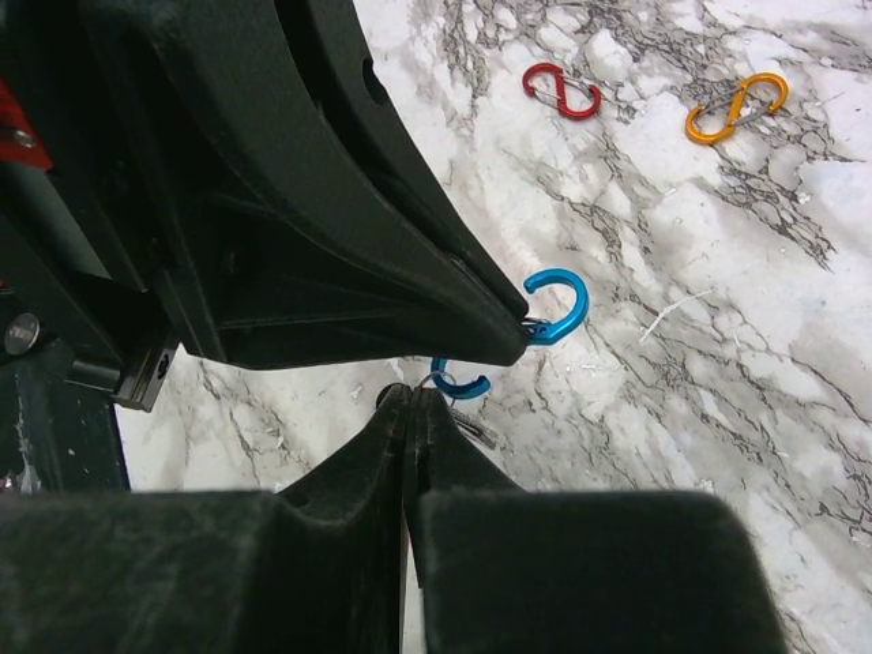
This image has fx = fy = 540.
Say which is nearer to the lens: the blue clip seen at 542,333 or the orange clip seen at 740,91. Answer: the blue clip
